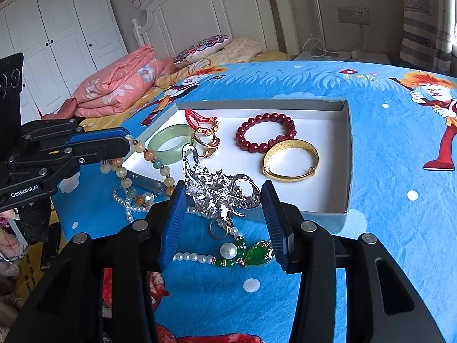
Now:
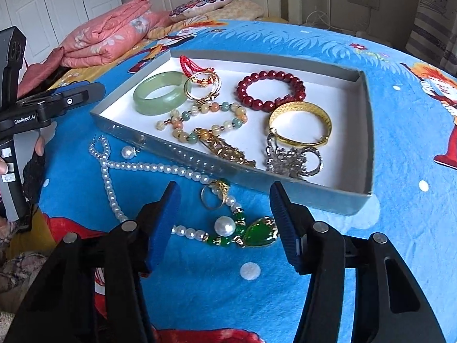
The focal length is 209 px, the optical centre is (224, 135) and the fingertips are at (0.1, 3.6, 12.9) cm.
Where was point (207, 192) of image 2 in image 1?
[215, 225]
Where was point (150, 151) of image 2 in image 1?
[166, 195]
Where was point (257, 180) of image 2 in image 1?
[255, 212]
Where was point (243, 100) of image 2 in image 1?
[242, 144]
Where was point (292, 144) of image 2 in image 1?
[284, 179]
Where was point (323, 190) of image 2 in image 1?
[311, 215]
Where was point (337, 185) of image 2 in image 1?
[324, 209]
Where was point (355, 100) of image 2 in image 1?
[342, 128]
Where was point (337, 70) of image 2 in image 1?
[323, 104]
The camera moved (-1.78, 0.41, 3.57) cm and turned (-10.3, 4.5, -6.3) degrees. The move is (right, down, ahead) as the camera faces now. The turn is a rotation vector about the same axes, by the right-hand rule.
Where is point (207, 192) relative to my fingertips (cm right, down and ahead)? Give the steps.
In image 1: (215, 225)
Lens distortion: too large to triangulate
Depth by eye ≈ 15.7 cm
Right of the camera = (x − centre x) × depth ÷ focal length = (207 − 224) × 15.7 ÷ 209 = -1.3 cm
Down from the camera = (y − centre y) × depth ÷ focal length = (192 − 135) × 15.7 ÷ 209 = 4.3 cm
From the fingertips = (right, down, depth) − fingertips = (-1.3, 4.3, 15.7) − (0.1, 3.6, 12.9) = (-1.4, 0.7, 2.8) cm
If I closed now, would that point be between the fingertips? no
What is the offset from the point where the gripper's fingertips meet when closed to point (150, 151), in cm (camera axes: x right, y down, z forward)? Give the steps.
In image 1: (166, 195)
Lens distortion: small
With the camera's turn undone = (166, 195) rotated by (10.3, -4.5, 6.3) degrees = (146, 150)
Parallax in x = 146 − 150 = -4 px, too small to triangulate
Depth by eye ≈ 19.0 cm
Right of the camera ≈ -7.1 cm
Down from the camera ≈ 1.4 cm
From the fingertips = (right, down, depth) − fingertips = (-7.1, 1.4, 19.0) − (0.1, 3.6, 12.9) = (-7.2, -2.2, 6.1) cm
If I closed now, would that point be between the fingertips? no
